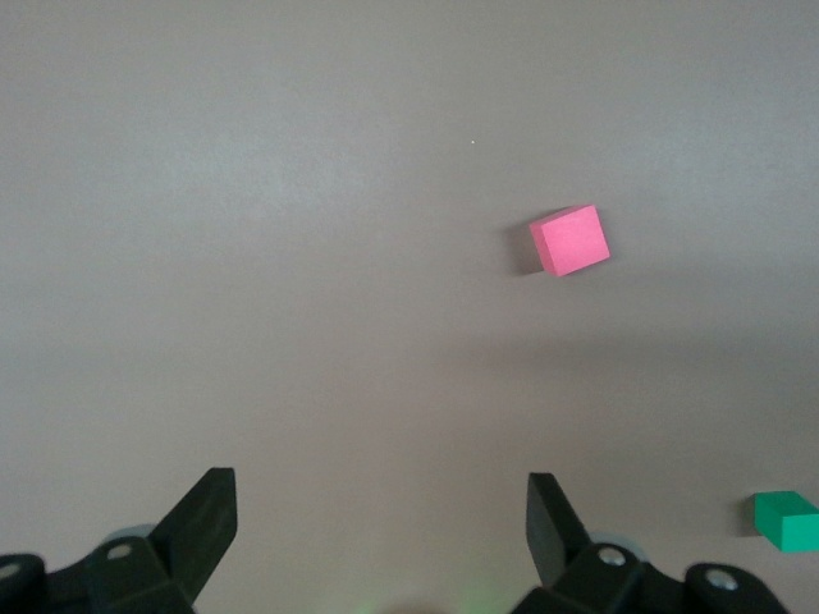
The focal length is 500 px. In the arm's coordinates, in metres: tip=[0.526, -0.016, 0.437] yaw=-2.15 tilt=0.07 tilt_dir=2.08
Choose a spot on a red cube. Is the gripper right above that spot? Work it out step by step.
Red cube: at (570, 241)
Going straight down, the gripper lands at: (417, 308)
Gap right in the image ≈ 0.162 m
Gap up in the image ≈ 0.079 m
Image right, in the arm's axes = (cos(yaw), sin(yaw)) = (cos(-2.15), sin(-2.15)) = (-0.547, -0.837)
Image up, in the arm's axes = (-sin(yaw), cos(yaw)) = (0.837, -0.547)
Move = gap right * image right + gap up * image up = 0.162 * (-0.547, -0.837) + 0.079 * (0.837, -0.547) = (-0.022, -0.179) m
New position = tip + move = (0.526, -0.016) + (-0.022, -0.179) = (0.504, -0.195) m
Length of the move = sqrt((-0.022)^2 + (-0.179)^2) = 0.180 m
Lined up (within 0.02 m)? 0.180 >= 0.02, so no
